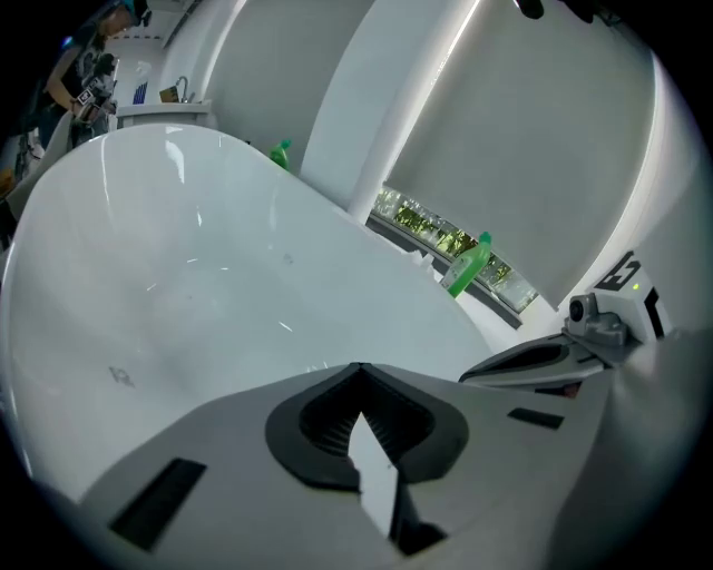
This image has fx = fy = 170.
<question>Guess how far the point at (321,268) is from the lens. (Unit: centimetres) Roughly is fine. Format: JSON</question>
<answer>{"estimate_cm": 44}</answer>
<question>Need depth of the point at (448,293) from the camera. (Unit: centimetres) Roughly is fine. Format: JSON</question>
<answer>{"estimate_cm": 33}</answer>
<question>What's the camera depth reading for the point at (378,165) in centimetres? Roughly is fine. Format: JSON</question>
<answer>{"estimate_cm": 41}</answer>
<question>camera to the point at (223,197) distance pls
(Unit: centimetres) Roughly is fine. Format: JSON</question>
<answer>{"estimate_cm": 46}</answer>
